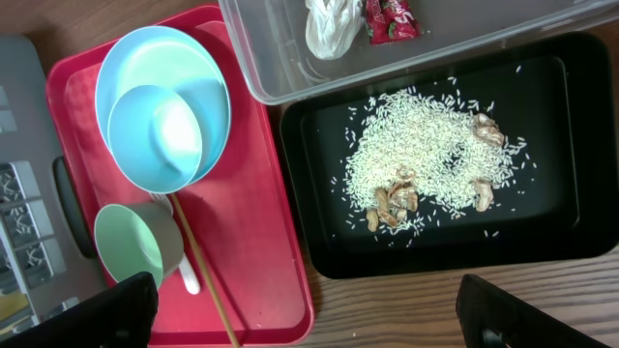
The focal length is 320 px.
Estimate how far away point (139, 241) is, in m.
0.424
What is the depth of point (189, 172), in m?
0.384
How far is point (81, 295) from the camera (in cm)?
41.9
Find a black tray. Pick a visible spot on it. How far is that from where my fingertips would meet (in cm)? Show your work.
Where the fingertips would meet: at (305, 288), depth ~ 9.5 cm
Black tray: at (553, 98), depth ~ 27.9 cm
Forward = object depth - fingertip depth = 27.9 - 9.5 = 18.4 cm
Right of the fingertips ~ 22.2 cm
Down from the fingertips ~ -10.3 cm
Straight-line distance = sqrt(forward**2 + right**2 + down**2) = sqrt(18.4**2 + 22.2**2 + (-10.3)**2) = 30.6 cm
